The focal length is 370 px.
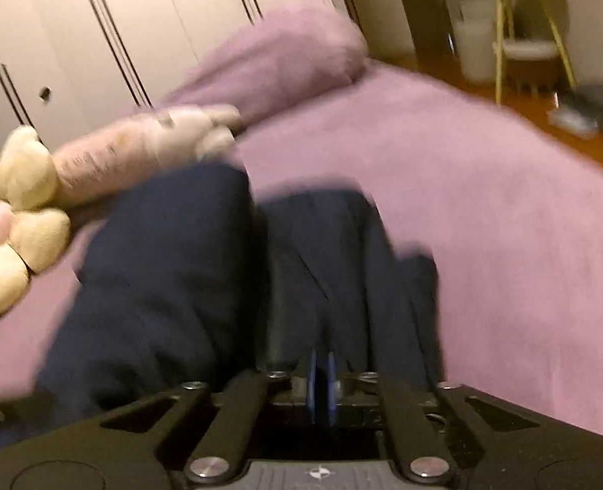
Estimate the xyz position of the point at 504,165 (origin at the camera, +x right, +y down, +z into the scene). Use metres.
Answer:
(0.227, -0.094, 0.371)

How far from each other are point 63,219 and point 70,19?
187.3 cm

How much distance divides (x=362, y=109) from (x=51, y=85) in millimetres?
2256

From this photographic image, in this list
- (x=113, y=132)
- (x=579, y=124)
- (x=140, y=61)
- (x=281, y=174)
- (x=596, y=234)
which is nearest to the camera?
(x=596, y=234)

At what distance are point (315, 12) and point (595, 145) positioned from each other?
129.1cm

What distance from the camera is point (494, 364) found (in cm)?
20.3

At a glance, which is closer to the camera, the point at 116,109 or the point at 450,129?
the point at 450,129

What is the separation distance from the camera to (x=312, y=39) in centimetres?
79.8

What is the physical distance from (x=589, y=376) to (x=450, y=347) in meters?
0.097

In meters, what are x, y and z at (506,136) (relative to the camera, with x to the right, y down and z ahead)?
(0.266, -0.148, 0.424)

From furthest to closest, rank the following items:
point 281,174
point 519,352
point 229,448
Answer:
point 281,174
point 519,352
point 229,448

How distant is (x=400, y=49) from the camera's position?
3478mm

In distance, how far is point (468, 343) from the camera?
223mm

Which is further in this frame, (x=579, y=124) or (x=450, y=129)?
(x=579, y=124)

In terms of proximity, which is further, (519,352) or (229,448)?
(519,352)

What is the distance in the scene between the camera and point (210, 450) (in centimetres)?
5.9

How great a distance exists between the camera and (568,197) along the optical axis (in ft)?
0.965

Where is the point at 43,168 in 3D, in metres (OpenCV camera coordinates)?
(-0.582, -0.181, 0.683)

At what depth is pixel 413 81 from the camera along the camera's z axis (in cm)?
74.1

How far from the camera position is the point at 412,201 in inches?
14.90

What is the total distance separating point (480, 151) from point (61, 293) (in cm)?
69.8

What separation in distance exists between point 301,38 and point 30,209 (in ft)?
2.502

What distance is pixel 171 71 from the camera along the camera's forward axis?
1997 millimetres
